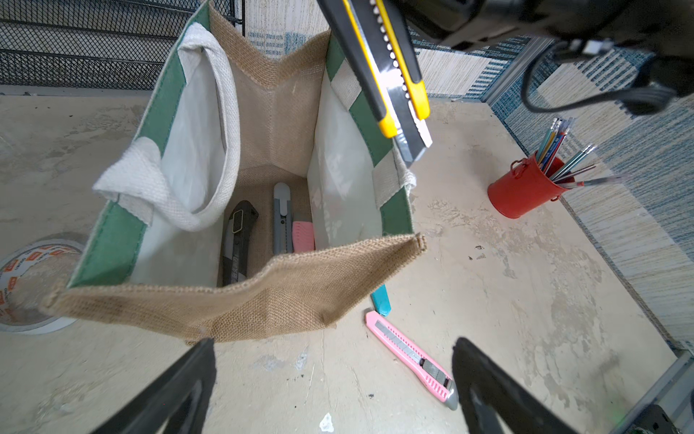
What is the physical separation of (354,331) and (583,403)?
400 millimetres

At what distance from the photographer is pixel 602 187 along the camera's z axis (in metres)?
0.606

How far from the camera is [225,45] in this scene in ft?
0.747

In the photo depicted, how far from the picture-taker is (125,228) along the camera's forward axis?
0.422ft

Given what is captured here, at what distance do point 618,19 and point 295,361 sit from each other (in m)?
0.370

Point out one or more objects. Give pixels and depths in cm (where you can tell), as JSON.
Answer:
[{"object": "pouch", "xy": [285, 300]}, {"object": "knife", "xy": [386, 75], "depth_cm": 12.5}]

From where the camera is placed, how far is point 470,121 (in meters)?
0.697

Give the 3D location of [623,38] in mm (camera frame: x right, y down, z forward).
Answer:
(131, -73, 110)

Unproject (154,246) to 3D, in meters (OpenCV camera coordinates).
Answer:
(-0.115, 0.021, 0.154)

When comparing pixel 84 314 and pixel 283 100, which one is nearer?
pixel 84 314

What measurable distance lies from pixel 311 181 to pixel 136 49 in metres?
0.355

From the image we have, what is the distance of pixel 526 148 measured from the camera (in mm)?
746

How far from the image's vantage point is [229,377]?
28.3cm

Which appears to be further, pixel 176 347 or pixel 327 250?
pixel 176 347

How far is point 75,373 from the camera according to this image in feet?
0.820

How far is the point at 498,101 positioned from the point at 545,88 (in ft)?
0.397

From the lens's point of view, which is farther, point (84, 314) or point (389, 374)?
point (389, 374)

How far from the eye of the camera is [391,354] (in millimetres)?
346
